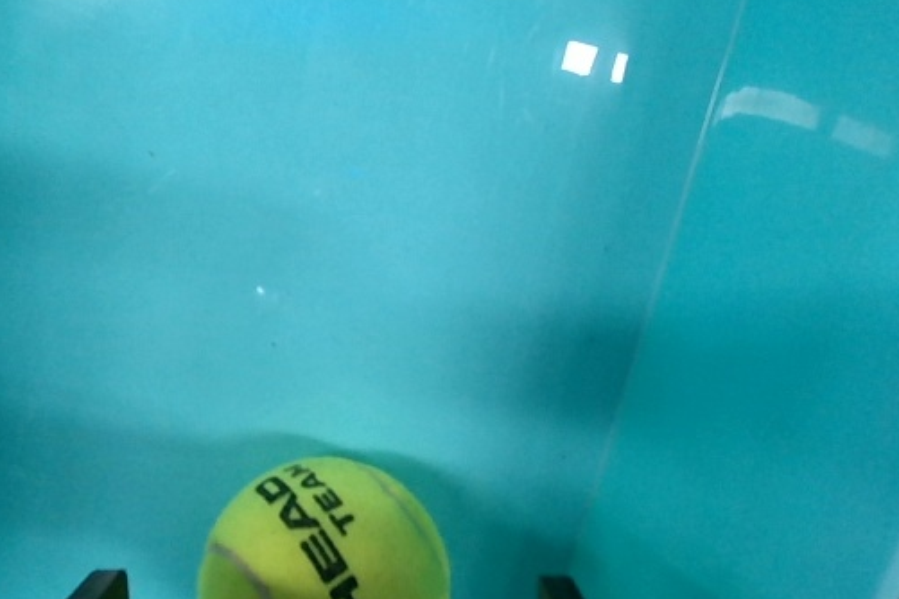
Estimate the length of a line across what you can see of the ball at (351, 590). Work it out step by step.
Physical size ≈ 6.2 cm
Edge pixels: (198, 590), (449, 590)
Size in pixels = 449 − 198 = 251 px
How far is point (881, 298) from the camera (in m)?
0.12
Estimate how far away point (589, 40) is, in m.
0.18
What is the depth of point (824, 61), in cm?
14.8
